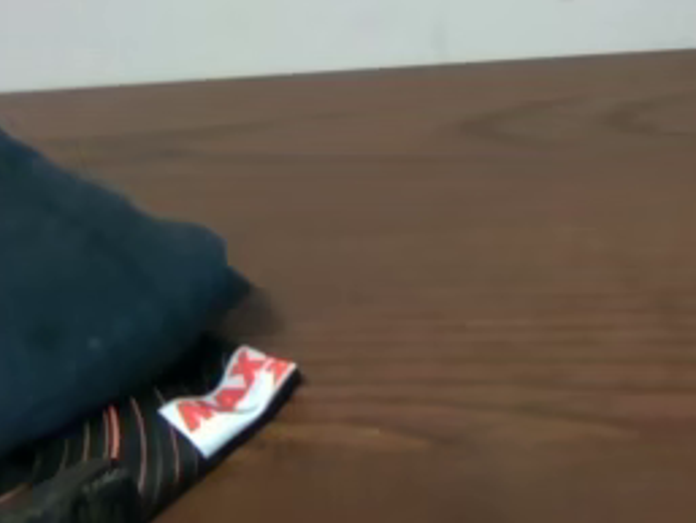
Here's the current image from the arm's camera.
(1) What's the range from the camera to the point at [480, 112]?
Solution: Somewhere near 21.2 in.
(2) what is distance of the point at [12, 391] to the camera
Solution: I'd say 12.7 in.
(3) Along the viewing direction, how far away is the point at [418, 266]?
Solution: It's about 16.5 in away.
